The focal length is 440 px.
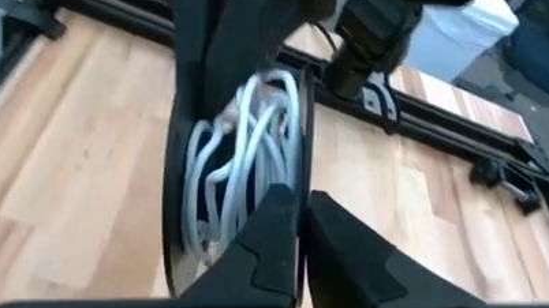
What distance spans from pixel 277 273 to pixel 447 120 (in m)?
0.652

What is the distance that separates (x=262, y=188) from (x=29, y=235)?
29.0 centimetres

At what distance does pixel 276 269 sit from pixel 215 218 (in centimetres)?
5.6

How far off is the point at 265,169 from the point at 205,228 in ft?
0.076

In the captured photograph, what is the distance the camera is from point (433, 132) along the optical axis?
631mm

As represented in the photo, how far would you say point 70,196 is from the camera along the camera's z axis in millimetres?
366

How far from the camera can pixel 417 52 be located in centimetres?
173.7

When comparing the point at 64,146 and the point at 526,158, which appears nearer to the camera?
the point at 64,146

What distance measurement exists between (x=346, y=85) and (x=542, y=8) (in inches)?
72.82

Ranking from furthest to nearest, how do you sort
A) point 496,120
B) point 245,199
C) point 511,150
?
1. point 496,120
2. point 511,150
3. point 245,199

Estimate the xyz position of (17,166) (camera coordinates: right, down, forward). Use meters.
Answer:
(-0.216, 0.011, 0.361)

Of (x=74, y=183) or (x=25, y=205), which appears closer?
(x=25, y=205)

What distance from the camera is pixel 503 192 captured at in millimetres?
639

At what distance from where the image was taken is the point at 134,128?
437 mm

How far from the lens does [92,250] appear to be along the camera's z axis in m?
0.348

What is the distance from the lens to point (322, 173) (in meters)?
0.510

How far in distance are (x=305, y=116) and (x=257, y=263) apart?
0.059m

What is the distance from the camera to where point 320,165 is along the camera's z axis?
1.694ft

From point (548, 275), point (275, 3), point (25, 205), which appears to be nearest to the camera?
point (275, 3)

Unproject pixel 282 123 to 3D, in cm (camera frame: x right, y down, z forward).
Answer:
(0.2, -0.9, 12.4)

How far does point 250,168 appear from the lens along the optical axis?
11.8 centimetres

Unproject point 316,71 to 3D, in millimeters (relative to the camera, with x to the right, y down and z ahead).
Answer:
(56, -113, 602)

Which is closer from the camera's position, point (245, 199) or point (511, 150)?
point (245, 199)
